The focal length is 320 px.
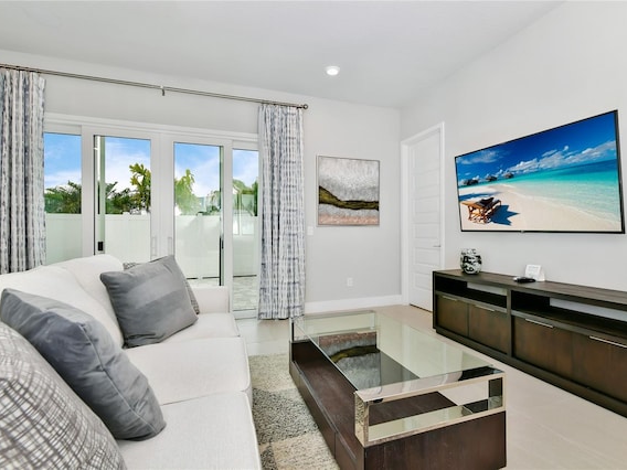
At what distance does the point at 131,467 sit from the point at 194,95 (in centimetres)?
380

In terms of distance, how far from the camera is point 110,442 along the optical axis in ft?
2.40

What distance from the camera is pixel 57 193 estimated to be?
3.43 m

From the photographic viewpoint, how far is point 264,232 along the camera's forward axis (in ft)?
12.8

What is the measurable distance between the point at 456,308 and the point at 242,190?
277cm

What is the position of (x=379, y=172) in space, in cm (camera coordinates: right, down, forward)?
(93, -88, 453)

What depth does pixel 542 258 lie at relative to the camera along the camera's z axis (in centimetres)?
267

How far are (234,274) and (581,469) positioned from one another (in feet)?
11.6

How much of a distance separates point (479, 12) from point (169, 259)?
3.07 meters

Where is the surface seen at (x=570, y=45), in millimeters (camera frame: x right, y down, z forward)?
(1971, -1452, 2431)

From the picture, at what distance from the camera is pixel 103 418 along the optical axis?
884mm

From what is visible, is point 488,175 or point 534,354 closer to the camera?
point 534,354

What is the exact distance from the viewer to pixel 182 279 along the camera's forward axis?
2.27m

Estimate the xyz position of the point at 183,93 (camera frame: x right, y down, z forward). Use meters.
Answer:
(-1.48, -1.62, 3.74)

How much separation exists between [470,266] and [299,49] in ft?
8.78

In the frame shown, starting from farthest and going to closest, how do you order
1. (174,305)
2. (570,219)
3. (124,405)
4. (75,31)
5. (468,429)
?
(75,31) > (570,219) > (174,305) > (468,429) > (124,405)

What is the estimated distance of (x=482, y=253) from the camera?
3.27 meters

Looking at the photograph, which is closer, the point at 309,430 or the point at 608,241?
the point at 309,430

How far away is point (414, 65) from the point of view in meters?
3.42

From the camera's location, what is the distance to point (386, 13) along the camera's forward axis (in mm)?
2586

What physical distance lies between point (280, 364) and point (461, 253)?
6.72 ft

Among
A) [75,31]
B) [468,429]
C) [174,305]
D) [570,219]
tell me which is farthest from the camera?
[75,31]

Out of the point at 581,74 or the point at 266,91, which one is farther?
the point at 266,91
